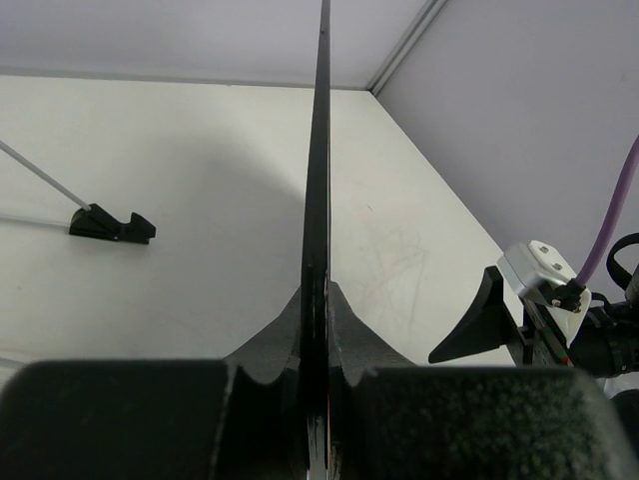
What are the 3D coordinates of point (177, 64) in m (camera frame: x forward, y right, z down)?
(0.582, -0.217, -0.272)

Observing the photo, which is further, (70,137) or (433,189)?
(433,189)

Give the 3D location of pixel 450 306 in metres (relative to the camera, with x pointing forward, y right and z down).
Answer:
(0.601, 0.198, 0.093)

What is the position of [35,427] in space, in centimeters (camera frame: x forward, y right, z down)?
(3.1, -2.3, 1.4)

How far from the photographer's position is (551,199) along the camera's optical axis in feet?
2.55

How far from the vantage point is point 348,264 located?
53.7 cm

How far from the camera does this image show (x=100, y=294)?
35.1 cm

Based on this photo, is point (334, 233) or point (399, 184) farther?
point (399, 184)

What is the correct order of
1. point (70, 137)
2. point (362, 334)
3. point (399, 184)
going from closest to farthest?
point (362, 334) < point (70, 137) < point (399, 184)

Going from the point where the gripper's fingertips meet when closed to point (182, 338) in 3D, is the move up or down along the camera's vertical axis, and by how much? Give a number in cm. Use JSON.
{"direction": "down", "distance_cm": 6.9}

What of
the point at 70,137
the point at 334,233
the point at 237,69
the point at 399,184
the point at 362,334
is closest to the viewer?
the point at 362,334

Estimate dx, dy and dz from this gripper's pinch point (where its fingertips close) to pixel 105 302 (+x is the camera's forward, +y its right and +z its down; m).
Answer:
(0.199, -0.193, 0.033)

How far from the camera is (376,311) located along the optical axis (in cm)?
51.2

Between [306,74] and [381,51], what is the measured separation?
0.21m

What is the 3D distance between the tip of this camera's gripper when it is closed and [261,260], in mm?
324

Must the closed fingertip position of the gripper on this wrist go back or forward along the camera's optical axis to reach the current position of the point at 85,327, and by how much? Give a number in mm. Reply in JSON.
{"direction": "forward", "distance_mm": 179}

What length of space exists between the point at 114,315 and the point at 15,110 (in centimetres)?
26.1

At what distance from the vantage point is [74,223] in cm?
36.1

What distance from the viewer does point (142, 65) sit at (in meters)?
0.55

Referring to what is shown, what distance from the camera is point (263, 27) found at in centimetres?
61.9

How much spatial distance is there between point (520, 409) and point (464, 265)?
2.295 ft

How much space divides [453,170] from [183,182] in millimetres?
631

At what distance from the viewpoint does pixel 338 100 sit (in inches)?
32.53

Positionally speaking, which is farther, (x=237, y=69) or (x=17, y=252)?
(x=237, y=69)

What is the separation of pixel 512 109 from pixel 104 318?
2.626 ft

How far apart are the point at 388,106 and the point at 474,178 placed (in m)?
0.27

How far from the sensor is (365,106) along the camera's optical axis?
2.866ft
